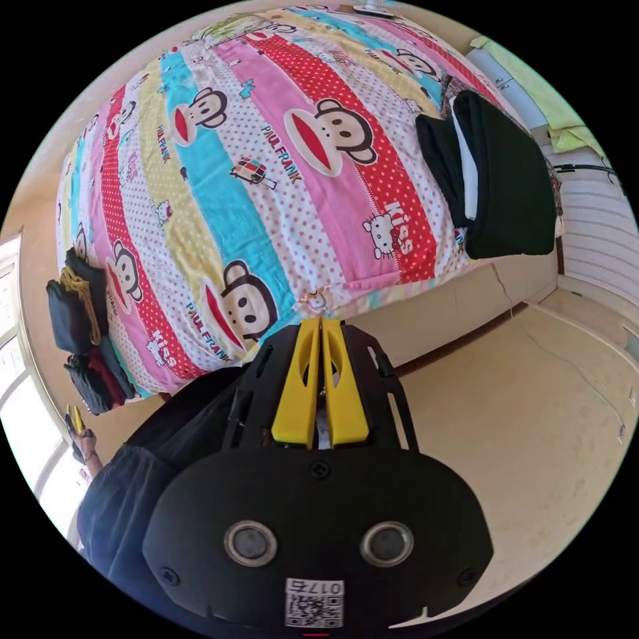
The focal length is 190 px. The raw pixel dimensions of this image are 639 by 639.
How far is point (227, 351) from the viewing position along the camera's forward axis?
0.390m

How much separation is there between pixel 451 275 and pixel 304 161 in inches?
15.83

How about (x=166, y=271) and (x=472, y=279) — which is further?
(x=472, y=279)

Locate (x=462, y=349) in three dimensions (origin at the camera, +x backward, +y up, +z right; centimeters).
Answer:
(-100.1, -16.3, 94.8)

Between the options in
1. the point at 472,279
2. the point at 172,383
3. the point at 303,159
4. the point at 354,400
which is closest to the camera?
the point at 354,400

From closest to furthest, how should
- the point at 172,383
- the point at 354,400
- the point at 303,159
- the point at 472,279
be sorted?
1. the point at 354,400
2. the point at 303,159
3. the point at 172,383
4. the point at 472,279

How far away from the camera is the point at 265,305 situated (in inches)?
14.14

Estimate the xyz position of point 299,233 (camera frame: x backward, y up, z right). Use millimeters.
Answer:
(-326, 171, -33)

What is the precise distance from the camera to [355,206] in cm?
30.3

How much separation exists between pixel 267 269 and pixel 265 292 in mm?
44

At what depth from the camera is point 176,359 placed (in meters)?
0.399

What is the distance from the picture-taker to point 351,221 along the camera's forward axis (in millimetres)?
310

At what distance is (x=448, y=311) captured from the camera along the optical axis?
95.6 cm

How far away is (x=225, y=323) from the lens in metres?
0.365

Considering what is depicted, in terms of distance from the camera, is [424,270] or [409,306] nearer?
[424,270]

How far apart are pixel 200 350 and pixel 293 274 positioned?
281 millimetres

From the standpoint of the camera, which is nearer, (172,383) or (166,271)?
(166,271)

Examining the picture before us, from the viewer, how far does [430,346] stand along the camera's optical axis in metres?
1.069

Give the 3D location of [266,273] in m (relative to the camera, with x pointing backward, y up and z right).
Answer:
(-0.347, 0.099, -0.099)

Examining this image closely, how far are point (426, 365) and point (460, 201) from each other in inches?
39.70

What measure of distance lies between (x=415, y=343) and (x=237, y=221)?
3.592 ft

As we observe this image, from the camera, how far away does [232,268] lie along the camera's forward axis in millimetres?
339

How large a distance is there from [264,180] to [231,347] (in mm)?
356
